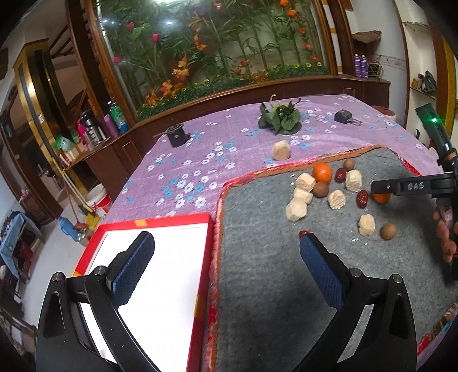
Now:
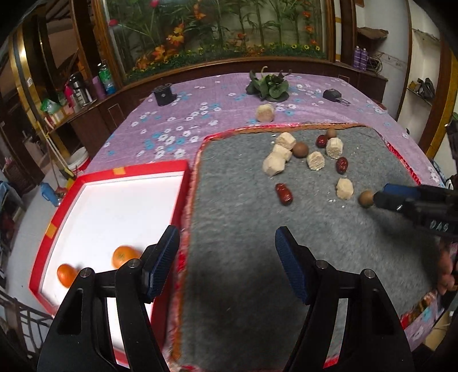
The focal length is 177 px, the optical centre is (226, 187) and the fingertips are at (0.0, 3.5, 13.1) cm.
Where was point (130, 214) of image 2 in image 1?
[157, 267]
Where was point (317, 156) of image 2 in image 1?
[338, 196]
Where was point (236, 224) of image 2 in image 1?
[263, 277]
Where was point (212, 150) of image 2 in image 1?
[233, 198]
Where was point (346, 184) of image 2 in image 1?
[368, 221]
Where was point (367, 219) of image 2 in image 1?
[390, 252]
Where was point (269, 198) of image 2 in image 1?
[294, 247]
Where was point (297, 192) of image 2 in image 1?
[321, 237]
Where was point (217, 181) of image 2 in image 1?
[242, 232]
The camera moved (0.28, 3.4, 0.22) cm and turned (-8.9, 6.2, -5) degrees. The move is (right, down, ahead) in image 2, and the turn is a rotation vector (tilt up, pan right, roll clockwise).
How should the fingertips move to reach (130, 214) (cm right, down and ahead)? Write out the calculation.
Same point in image 1: (157, 267)
Lens distortion: too large to triangulate
Depth ≈ 22.3 cm
Right of the camera ≈ -13.7 cm
Down from the camera ≈ 3.9 cm
From the fingertips = (right, down, depth) - fingertips = (-13.7, 3.9, 22.3) - (0.0, 3.5, 13.1) = (-13.7, 0.4, 9.2) cm
Between the fingers? no
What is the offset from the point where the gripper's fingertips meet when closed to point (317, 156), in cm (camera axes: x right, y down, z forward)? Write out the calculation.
Same point in image 1: (338, 196)
Lens distortion: too large to triangulate
Depth ≈ 22.2 cm
Right of the camera ≈ 12.8 cm
Down from the camera ≈ -4.2 cm
From the fingertips = (right, down, depth) - fingertips = (12.8, -4.2, 22.2) - (0.0, 3.5, 13.1) = (12.8, -7.7, 9.1) cm
Between the fingers? no
